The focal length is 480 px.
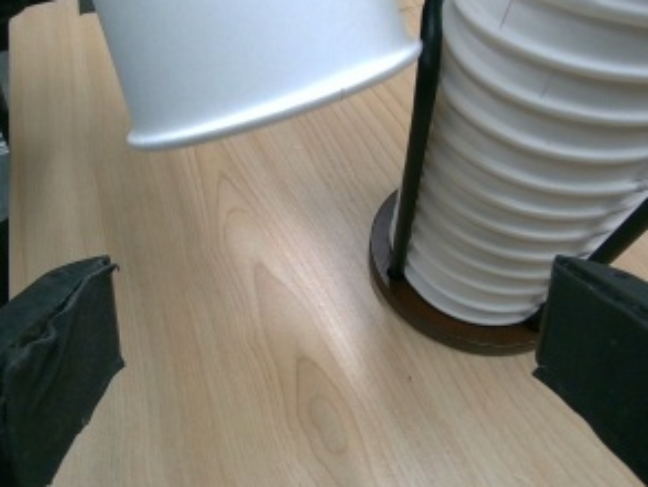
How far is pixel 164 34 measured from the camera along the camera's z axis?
109 millimetres

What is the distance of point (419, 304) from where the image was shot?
22.6cm

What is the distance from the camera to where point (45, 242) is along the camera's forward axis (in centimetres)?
25.5

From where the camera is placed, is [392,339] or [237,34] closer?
[237,34]

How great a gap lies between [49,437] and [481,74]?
13.1 centimetres

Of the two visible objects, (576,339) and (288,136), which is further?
(288,136)

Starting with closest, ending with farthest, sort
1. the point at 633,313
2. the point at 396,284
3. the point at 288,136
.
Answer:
the point at 633,313
the point at 396,284
the point at 288,136

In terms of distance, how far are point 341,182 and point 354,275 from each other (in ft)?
0.216

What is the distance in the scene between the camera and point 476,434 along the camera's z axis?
202 mm

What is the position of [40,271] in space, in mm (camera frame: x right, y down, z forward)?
(-151, 15, 244)

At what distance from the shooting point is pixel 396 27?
127mm

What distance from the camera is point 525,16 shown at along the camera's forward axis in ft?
0.391

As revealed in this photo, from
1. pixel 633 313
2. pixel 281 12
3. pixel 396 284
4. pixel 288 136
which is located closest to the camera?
pixel 633 313

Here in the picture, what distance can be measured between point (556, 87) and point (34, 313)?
0.125m

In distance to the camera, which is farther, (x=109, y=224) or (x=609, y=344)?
(x=109, y=224)

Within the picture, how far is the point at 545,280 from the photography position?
0.190 metres

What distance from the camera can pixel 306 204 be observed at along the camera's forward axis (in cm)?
27.6

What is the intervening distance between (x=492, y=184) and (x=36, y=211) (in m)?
0.249

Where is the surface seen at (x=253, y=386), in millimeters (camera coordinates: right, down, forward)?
(-32, 63, 211)

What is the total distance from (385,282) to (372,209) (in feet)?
0.183

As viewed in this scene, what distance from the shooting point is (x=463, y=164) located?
16.2 cm

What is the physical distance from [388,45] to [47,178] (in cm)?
24.9

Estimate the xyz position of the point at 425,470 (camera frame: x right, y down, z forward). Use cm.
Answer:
(4.0, 9.0, 19.3)
